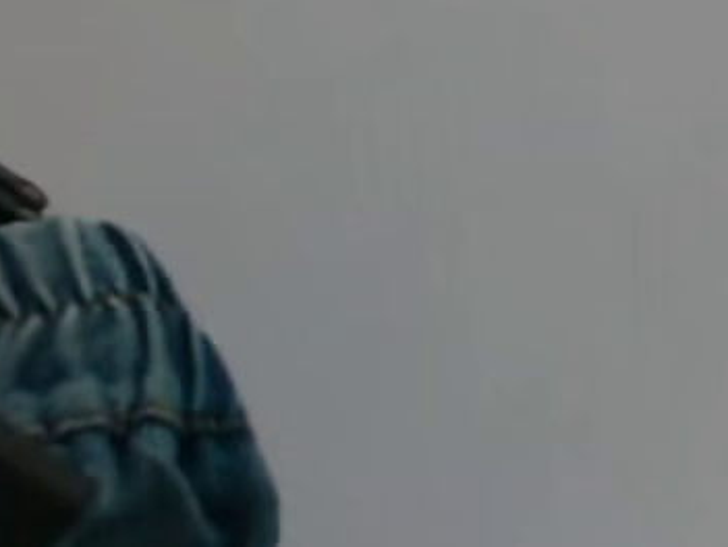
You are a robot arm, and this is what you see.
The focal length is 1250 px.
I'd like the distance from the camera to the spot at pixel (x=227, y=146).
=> 45.7 centimetres
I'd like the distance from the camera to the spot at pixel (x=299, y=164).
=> 45.2 centimetres
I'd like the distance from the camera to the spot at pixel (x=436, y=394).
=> 44.9 centimetres
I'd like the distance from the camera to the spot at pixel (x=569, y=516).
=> 44.1 centimetres
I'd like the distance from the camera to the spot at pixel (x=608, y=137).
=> 42.8 centimetres
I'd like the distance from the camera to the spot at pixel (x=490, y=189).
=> 43.9 centimetres
